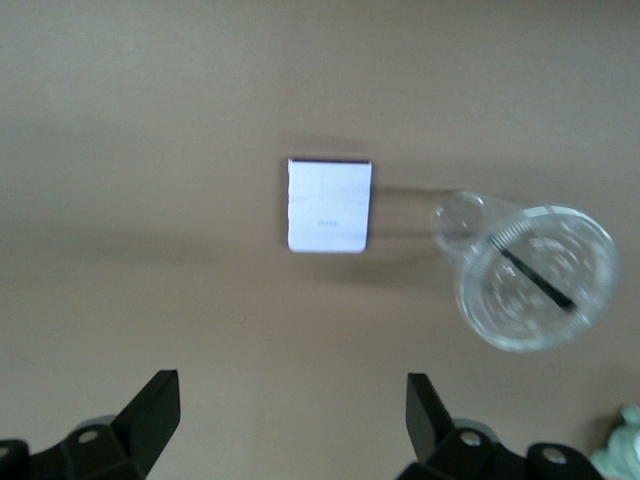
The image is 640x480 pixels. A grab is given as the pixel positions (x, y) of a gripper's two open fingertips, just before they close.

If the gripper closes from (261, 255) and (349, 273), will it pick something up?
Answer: No

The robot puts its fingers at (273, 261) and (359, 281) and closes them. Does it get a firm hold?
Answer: No

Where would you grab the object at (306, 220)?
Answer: [[281, 204], [375, 207]]

